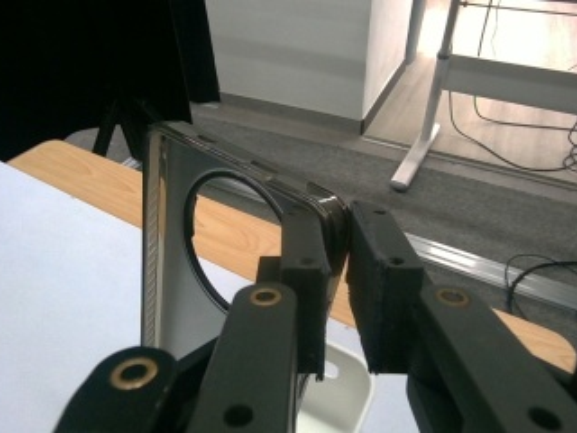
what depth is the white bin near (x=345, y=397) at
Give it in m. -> Somewhere near 0.245 m.
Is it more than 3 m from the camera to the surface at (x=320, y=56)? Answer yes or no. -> no
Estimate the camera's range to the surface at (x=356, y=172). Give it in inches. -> The depth is 62.7 in.
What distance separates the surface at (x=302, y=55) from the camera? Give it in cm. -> I'd say 167.2 cm.
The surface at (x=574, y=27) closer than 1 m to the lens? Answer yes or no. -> no
